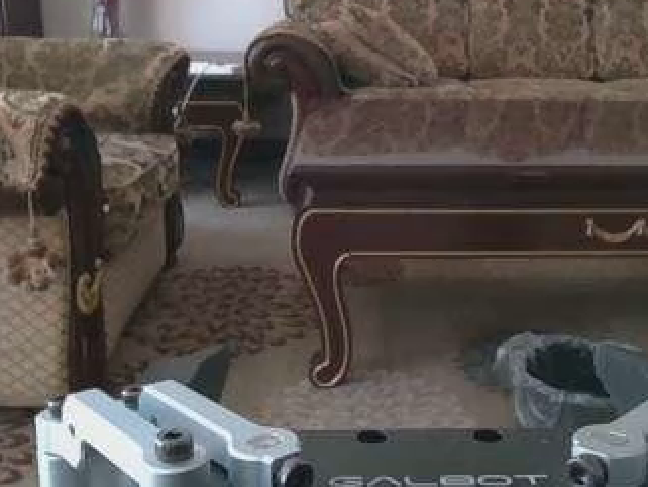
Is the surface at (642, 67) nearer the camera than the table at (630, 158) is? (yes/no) no
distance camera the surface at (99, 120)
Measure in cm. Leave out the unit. 210.0
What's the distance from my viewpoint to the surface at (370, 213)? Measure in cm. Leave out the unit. 162.1
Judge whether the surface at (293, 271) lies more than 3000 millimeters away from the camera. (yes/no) no
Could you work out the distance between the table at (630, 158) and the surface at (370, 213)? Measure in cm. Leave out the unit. 55.1
